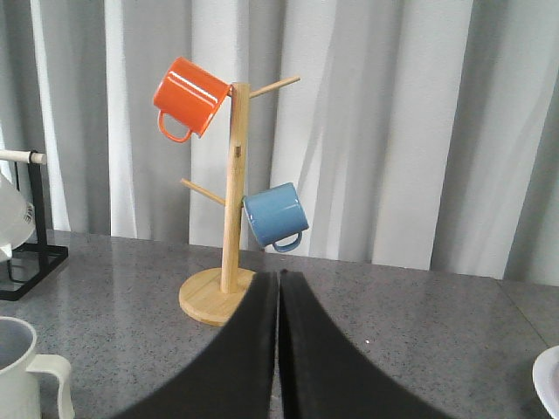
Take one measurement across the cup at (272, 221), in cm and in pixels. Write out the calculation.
True size: about 6.8 cm
Endpoints: (251, 229), (303, 210)
Size in pixels = sqrt((303 - 251)^2 + (229 - 210)^2) = 55 px
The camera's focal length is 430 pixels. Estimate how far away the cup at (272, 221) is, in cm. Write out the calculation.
Distance = focal length * true size / size in pixels = 430 * 6.8 / 55 = 53.2 cm
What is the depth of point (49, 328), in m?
0.505
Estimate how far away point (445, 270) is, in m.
0.732
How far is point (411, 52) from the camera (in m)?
0.609
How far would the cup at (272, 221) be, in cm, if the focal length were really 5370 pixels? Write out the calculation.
Distance = focal length * true size / size in pixels = 5370 * 6.8 / 55 = 663.9 cm
